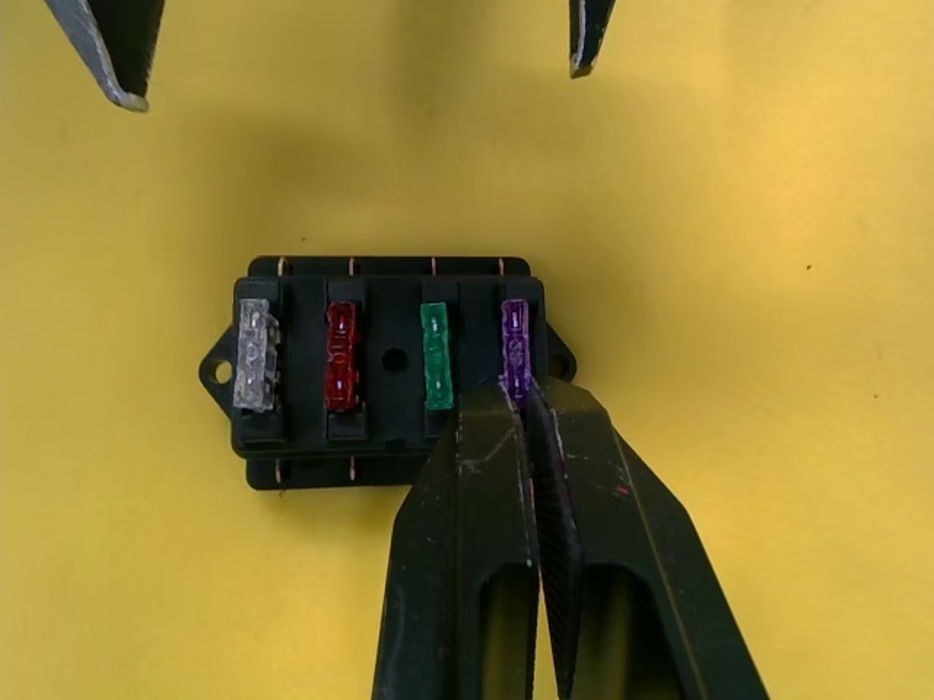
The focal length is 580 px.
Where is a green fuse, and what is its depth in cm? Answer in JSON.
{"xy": [440, 390], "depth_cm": 10.9}
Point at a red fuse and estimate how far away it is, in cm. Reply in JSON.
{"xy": [342, 375], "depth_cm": 10.8}
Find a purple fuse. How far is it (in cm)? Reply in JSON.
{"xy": [517, 365], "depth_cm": 10.4}
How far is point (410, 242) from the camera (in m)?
0.134
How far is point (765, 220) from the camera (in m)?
0.137
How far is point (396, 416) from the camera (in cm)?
11.2
